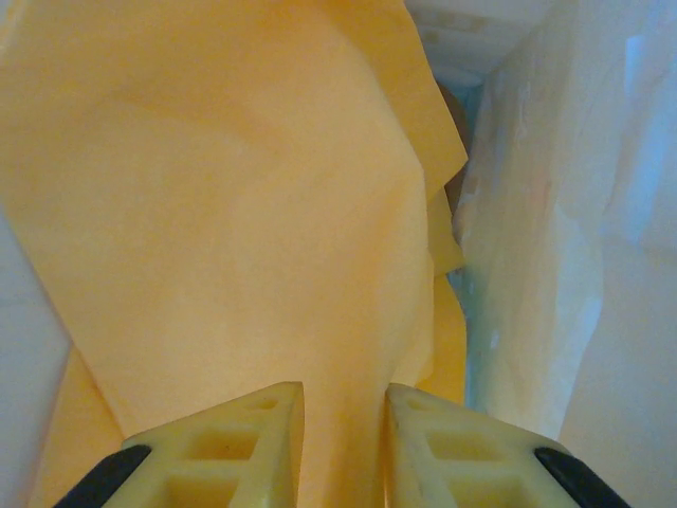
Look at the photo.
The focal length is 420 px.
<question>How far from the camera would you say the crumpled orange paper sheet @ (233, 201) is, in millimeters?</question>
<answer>About 163 mm from the camera.</answer>
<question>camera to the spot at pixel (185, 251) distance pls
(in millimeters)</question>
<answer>About 168 mm.</answer>
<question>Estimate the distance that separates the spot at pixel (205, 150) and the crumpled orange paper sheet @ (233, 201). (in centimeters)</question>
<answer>About 2.3 cm apart.</answer>
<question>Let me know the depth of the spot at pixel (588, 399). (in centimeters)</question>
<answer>Close to 9.4 cm.</answer>
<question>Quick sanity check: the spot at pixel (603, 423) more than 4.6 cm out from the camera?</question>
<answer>Yes</answer>
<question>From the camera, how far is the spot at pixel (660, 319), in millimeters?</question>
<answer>Approximately 73 mm.</answer>
